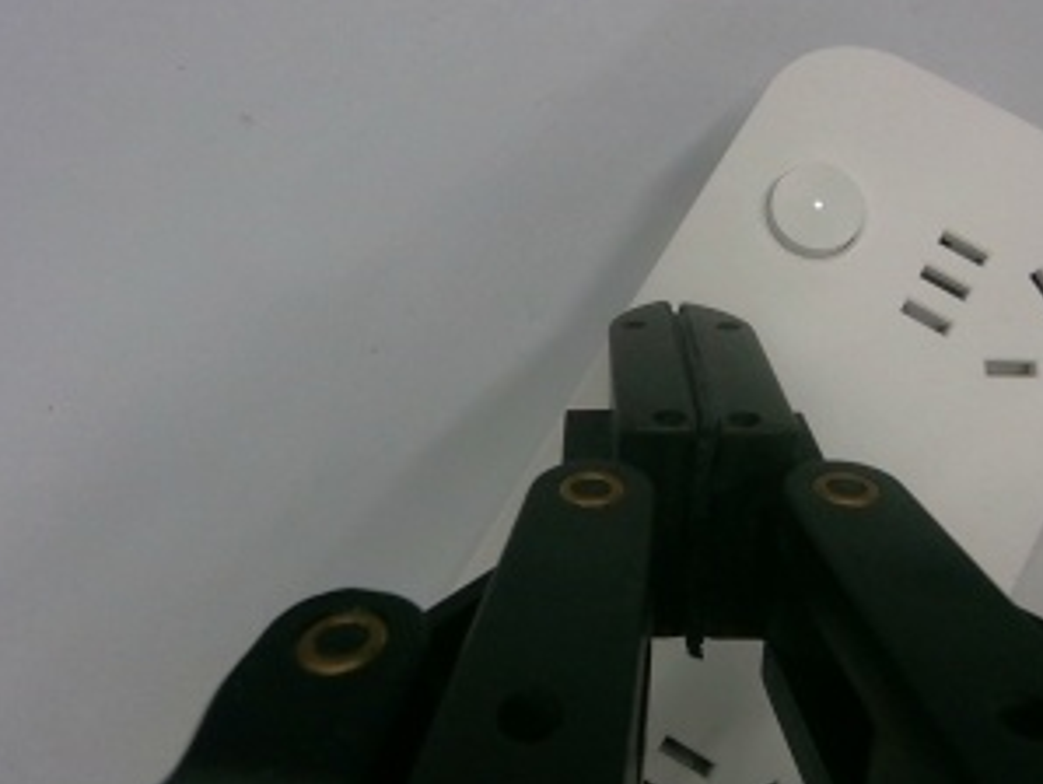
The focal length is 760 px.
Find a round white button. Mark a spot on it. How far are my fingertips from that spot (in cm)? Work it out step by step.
Where the fingertips would meet: at (656, 376), depth ≈ 10.8 cm
Round white button: at (817, 204), depth ≈ 11.7 cm
Ahead = object depth − fingertip depth = 11.7 − 10.8 = 0.9 cm
Right of the fingertips ≈ 2.5 cm
Down from the fingertips ≈ -2.7 cm
Straight-line distance = √(ahead² + right² + down²) = √(0.9² + 2.5² + (-2.7)²) = 3.8 cm
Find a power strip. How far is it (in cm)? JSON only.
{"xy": [925, 246], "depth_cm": 11.8}
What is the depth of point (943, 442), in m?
0.112
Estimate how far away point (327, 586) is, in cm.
13.6
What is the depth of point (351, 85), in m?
0.157
